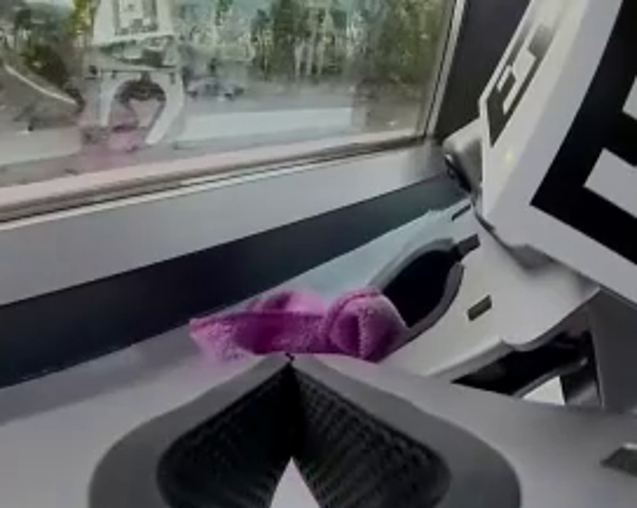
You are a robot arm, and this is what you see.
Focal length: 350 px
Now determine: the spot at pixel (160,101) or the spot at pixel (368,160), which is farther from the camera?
The spot at pixel (368,160) sits farther back.
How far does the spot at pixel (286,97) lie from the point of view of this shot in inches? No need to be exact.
Roughly 11 in.
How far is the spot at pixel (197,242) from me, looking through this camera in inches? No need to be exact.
Depth: 7 in.
